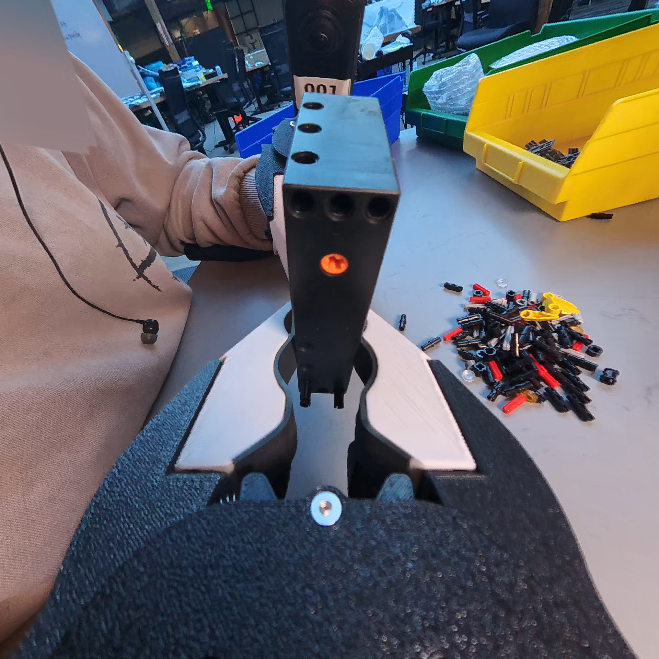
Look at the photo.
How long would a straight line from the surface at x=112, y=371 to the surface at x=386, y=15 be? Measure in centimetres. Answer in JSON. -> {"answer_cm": 300.9}
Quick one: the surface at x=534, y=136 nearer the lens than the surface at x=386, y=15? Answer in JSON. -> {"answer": true}
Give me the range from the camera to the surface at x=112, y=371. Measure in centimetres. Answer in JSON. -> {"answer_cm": 20.9}
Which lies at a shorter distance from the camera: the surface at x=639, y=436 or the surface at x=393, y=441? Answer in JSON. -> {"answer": "surface at x=393, y=441"}
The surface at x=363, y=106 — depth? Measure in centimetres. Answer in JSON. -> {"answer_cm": 8.4}
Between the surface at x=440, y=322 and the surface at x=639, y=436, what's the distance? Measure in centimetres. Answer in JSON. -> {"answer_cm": 12.8}
